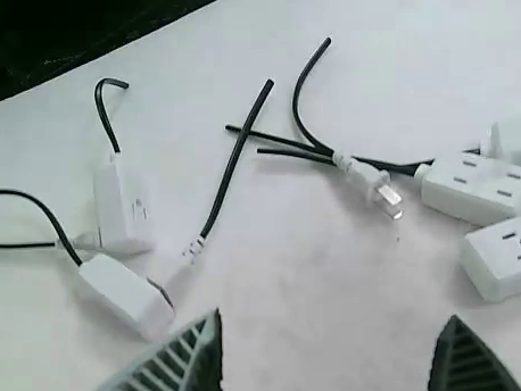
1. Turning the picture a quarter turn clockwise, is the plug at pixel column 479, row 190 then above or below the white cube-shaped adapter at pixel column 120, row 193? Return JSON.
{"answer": "below"}
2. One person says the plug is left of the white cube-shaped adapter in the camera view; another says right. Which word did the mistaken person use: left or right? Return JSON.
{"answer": "left"}
